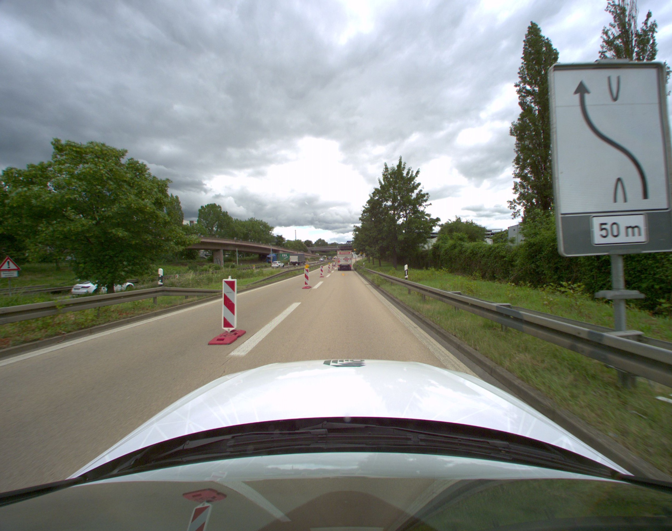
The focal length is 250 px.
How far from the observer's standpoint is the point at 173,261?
223 ft

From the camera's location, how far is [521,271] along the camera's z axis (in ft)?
43.1

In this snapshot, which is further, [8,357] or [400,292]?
[400,292]

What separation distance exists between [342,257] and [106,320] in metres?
37.2

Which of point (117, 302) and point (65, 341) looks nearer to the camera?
point (65, 341)

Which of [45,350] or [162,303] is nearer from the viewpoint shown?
[45,350]

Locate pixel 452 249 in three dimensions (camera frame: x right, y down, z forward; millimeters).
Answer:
(9532, -1235, 21373)

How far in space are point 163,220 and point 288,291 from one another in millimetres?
7046

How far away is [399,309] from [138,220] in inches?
545

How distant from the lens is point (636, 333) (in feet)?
13.4

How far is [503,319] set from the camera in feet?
13.3

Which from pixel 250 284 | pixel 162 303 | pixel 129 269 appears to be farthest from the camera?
pixel 250 284

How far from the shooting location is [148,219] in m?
12.1

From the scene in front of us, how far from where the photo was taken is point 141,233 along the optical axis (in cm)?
1212

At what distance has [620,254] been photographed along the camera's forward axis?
8.04 m

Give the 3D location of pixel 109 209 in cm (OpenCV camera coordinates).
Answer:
(-1041, -243, 1131)

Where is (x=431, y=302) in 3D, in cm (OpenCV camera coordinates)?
(288, 122, 797)

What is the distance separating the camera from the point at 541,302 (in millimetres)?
6164

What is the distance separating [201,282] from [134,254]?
7.51m

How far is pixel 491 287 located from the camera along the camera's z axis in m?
9.83

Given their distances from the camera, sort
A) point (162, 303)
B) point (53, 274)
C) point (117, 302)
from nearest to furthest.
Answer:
point (117, 302)
point (162, 303)
point (53, 274)

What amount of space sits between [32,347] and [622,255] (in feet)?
48.9

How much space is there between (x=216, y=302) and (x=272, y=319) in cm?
475
